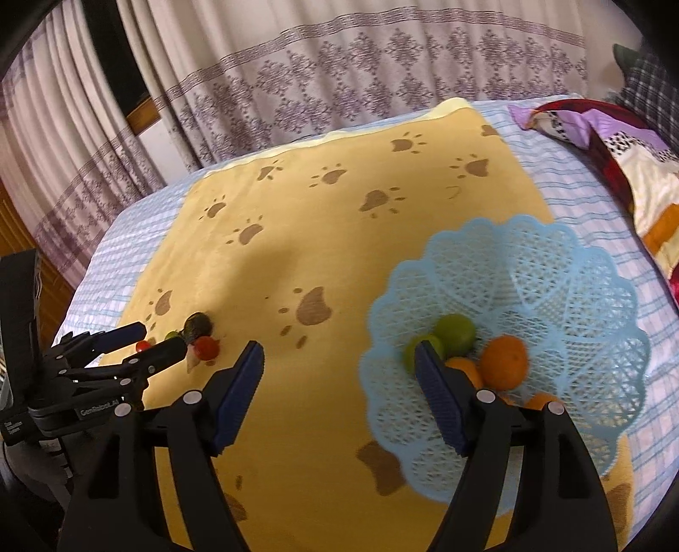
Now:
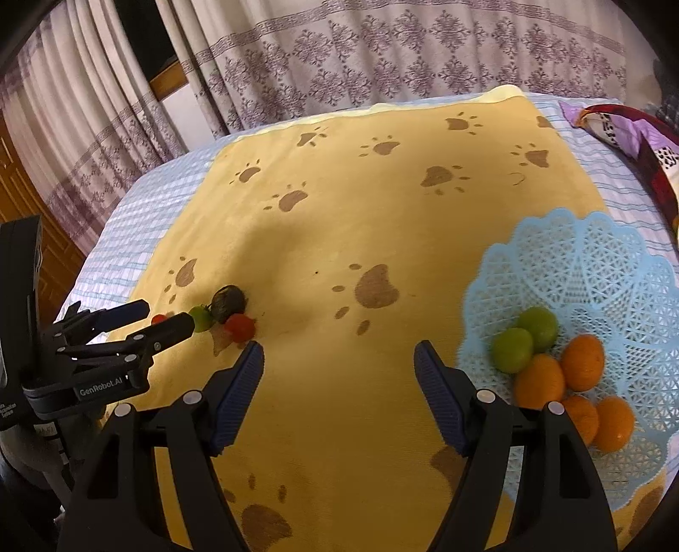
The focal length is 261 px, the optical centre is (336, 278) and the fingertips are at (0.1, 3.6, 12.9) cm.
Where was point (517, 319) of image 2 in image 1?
[435, 327]
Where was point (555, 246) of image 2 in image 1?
[475, 254]
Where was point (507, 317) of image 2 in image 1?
[426, 325]
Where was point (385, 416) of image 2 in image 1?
[318, 416]
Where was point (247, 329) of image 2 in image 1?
[213, 349]
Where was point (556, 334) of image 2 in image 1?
[474, 338]
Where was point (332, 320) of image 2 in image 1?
[278, 337]
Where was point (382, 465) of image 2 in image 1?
[317, 457]
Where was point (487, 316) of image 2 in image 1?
[401, 326]
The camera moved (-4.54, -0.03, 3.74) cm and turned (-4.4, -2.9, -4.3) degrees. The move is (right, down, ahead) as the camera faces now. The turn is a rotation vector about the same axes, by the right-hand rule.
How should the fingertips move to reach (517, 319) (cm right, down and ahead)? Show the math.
In image 1: (435, 327)
Lens distortion: too large to triangulate
Estimated depth: about 15.0 cm
Right of the camera: about 12.8 cm
Down from the camera: about 2.9 cm
Offset = (right, down, depth) - fingertips = (12.8, 2.9, 15.0) - (0.1, 3.6, 12.9) = (12.7, -0.7, 2.1) cm
Between the fingers? no
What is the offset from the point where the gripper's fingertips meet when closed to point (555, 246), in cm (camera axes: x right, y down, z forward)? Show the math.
In image 1: (475, 254)
Lens distortion: too large to triangulate
Estimated depth: about 15.4 cm
Right of the camera: about 17.6 cm
Down from the camera: about -2.6 cm
Offset = (right, down, depth) - fingertips = (17.6, -2.6, 15.4) - (0.1, 3.6, 12.9) = (17.5, -6.2, 2.5) cm
Between the fingers? no
